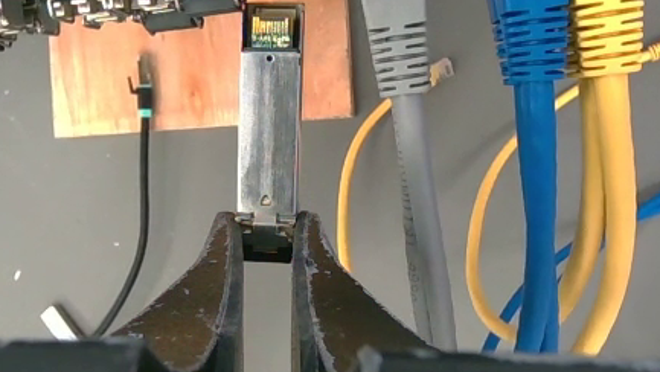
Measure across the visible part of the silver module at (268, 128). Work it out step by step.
Physical span ≈ 1.3 cm
Opposite edges: (240, 128), (299, 129)
Apparent span = √((299 − 240)² + (129 − 128)²) = 59 px
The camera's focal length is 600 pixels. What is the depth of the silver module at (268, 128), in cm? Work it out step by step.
Distance from the camera = focal length × physical span ÷ apparent span = 600 × 1.3 ÷ 59 = 13.2 cm
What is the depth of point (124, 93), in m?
0.43
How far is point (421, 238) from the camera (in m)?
0.14
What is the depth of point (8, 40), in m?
0.16
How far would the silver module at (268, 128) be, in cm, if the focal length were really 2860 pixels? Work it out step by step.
Distance from the camera = focal length × physical span ÷ apparent span = 2860 × 1.3 ÷ 59 = 63.0 cm
